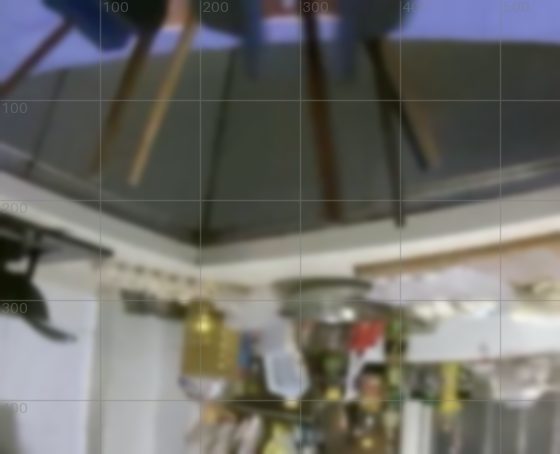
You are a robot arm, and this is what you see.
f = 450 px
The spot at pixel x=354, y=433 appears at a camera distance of 115.9 centimeters.
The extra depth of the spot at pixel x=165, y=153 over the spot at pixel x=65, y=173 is 17.5 centimeters.
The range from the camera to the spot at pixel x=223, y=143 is 95.7 centimeters.
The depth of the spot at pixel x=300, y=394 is 109.2 centimeters.
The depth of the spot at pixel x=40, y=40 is 41.6 centimeters.
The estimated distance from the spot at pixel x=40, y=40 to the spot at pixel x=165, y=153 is 45.5 centimeters.
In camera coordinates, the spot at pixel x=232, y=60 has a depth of 103.3 centimeters.
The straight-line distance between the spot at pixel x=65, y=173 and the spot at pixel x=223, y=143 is 36.8 centimeters.
